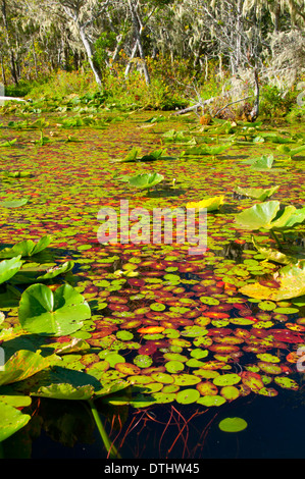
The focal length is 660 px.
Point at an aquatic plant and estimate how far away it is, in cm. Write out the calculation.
Location: (256, 192)
Opposite edges: (235, 192), (276, 191)
Size in the image = sqrt((276 - 235)^2 + (192 - 191)^2) = 41 px
Physical size ≈ 30.6 cm
Depth = focal length * physical size / size in the image = 660 * 30.6 / 41 = 492.6 cm
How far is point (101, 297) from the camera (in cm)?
411.7
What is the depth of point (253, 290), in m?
4.122
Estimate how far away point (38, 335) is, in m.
3.866
